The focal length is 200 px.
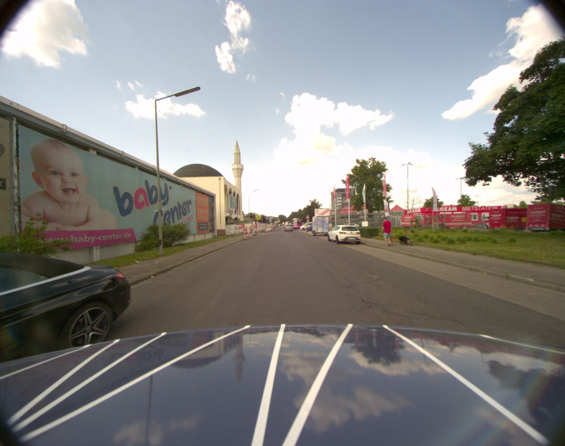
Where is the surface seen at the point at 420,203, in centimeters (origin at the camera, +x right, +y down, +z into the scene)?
(1254, -202, 1814)

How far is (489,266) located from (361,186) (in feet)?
197

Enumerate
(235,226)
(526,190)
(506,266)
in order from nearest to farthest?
1. (506,266)
2. (526,190)
3. (235,226)

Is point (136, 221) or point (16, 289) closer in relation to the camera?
point (16, 289)

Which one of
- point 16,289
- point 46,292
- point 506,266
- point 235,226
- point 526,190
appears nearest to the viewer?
point 16,289

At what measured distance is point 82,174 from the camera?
470 inches

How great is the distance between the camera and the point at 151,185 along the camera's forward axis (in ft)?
59.7

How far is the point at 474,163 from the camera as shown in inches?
528

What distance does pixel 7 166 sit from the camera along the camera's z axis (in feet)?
28.4

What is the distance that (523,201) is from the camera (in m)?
42.5

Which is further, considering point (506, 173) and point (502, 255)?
point (506, 173)

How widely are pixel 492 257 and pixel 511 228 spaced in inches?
656

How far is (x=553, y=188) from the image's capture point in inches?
470

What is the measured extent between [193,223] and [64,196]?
15.9 m

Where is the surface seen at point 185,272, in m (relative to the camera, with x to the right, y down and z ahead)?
(-3.86, 1.85, 7.83)

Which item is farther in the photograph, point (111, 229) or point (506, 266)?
point (111, 229)

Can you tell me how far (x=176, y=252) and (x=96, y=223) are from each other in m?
5.70

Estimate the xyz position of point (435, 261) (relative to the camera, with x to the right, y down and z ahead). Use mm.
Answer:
(6307, 1523, 8257)

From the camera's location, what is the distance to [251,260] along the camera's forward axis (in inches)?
370

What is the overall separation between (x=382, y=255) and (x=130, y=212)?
1822cm

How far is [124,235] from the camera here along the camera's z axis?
15.0m

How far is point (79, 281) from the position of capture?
276cm

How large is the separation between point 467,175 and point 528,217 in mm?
8391
